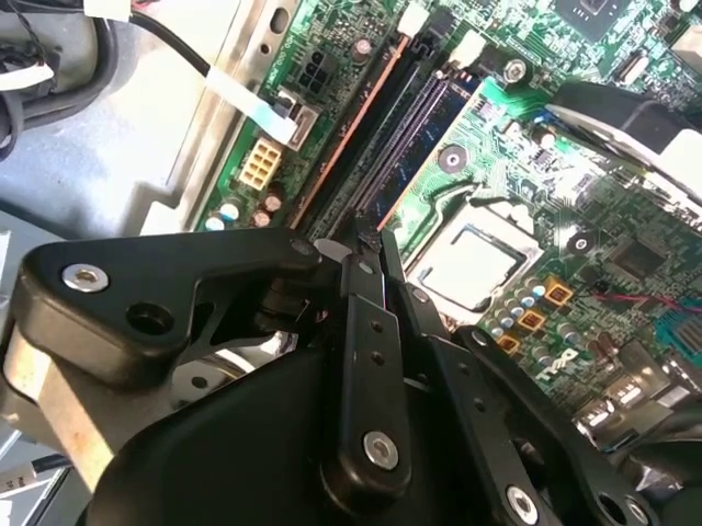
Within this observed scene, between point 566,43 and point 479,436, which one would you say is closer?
point 479,436

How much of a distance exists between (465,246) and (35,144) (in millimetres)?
199

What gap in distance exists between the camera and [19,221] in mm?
199

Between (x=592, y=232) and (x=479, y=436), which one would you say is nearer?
(x=479, y=436)

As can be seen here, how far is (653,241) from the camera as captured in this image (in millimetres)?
199

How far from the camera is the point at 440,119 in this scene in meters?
0.167

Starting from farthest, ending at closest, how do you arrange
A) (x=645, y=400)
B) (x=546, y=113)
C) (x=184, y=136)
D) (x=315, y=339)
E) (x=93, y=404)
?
(x=645, y=400) > (x=184, y=136) > (x=546, y=113) > (x=315, y=339) > (x=93, y=404)

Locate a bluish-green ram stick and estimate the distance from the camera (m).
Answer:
[425,132], 0.169 m

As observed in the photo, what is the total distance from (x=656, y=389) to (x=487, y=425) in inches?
7.19

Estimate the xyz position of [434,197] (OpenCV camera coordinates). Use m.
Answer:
(0.037, -0.028, 0.188)

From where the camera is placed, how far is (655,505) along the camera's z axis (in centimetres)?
17.7

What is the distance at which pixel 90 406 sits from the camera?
6.4cm

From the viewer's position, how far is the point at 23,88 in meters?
0.163

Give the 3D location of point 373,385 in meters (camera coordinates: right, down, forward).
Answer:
(0.004, 0.021, 0.076)

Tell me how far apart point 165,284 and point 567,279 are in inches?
7.52

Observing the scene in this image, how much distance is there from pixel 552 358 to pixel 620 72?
13.7 cm

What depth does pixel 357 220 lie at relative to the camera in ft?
0.513

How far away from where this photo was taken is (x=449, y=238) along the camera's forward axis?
0.194m
